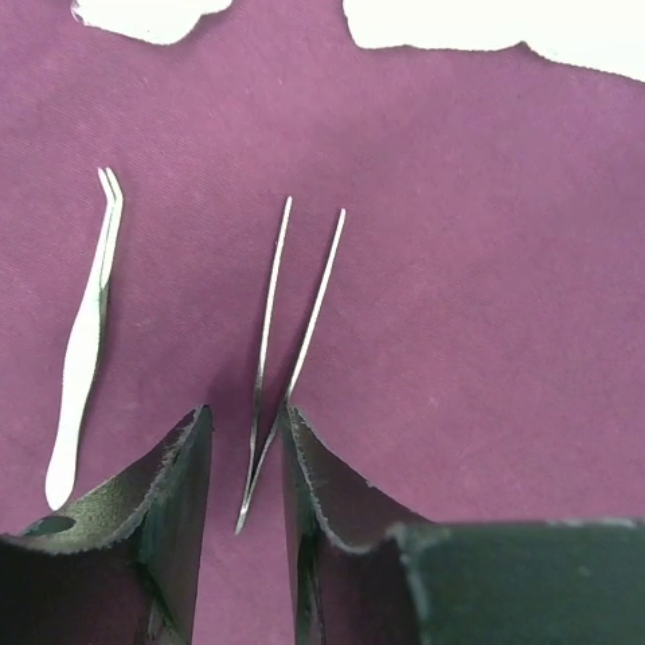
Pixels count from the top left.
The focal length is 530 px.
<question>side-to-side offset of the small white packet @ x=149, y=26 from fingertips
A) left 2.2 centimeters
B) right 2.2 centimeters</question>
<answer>A)</answer>
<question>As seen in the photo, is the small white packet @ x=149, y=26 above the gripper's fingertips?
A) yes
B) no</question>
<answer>A)</answer>
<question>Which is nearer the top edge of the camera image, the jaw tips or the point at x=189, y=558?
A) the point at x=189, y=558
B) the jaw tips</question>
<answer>B)</answer>
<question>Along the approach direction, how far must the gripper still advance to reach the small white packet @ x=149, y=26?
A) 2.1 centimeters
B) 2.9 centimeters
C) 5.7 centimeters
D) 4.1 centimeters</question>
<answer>C)</answer>
